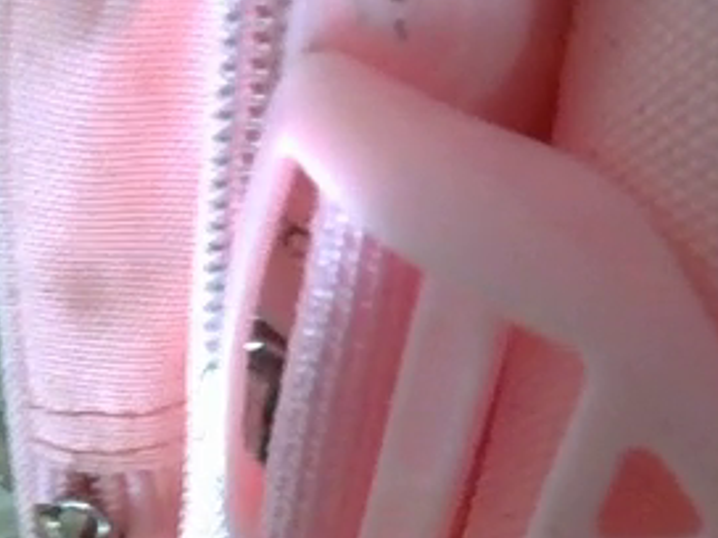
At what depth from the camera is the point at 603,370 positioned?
0.049 m

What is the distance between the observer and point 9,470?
2.228 feet

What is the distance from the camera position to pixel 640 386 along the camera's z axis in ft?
0.159

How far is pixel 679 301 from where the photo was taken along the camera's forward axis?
0.049 m

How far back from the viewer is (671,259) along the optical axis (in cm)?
5.0

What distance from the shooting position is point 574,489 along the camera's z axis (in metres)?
0.051

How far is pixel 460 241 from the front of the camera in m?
0.052

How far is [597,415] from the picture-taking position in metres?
0.049
